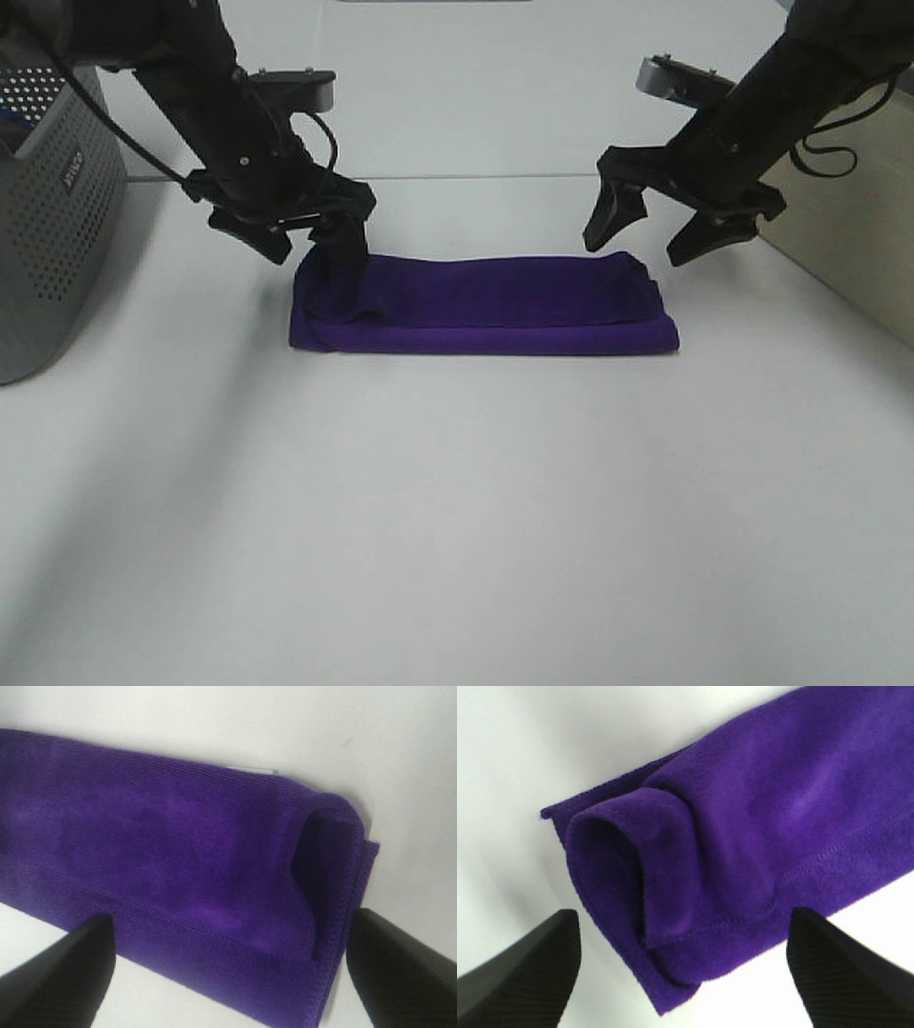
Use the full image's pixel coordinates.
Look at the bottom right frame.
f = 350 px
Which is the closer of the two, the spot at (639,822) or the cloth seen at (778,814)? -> the spot at (639,822)
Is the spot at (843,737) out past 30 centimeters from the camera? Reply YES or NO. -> NO
